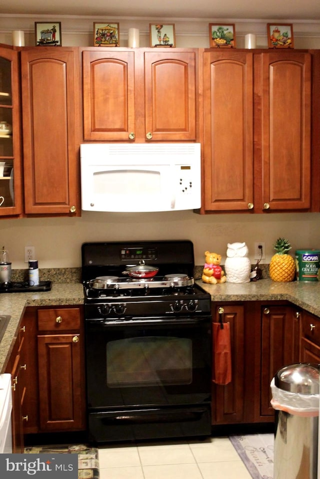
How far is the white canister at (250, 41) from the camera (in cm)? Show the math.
Endpoints: (250, 33), (250, 49)
Real span ≈ 9.9 cm
Span in pixels = 49 − 33 = 16 px
Focal length ≈ 570 px
Distance from the camera = focal length × real span / span in pixels = 570 × 9.9 / 16 = 352.7 cm
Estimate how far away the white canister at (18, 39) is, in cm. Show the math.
Endpoints: (18, 30), (18, 46)
Real span ≈ 9.9 cm
Span in pixels = 46 − 30 = 16 px
Distance from the camera = focal length × real span / span in pixels = 570 × 9.9 / 16 = 352.7 cm
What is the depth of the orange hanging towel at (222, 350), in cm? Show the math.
Endpoints: (222, 322), (222, 385)
Real span ≈ 37.1 cm
Span in pixels = 385 − 322 = 63 px
Distance from the camera = focal length × real span / span in pixels = 570 × 37.1 / 63 = 335.7 cm
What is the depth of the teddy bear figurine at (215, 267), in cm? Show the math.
Endpoints: (213, 252), (213, 284)
Real span ≈ 20.7 cm
Span in pixels = 284 − 252 = 32 px
Distance from the camera = focal length × real span / span in pixels = 570 × 20.7 / 32 = 368.7 cm
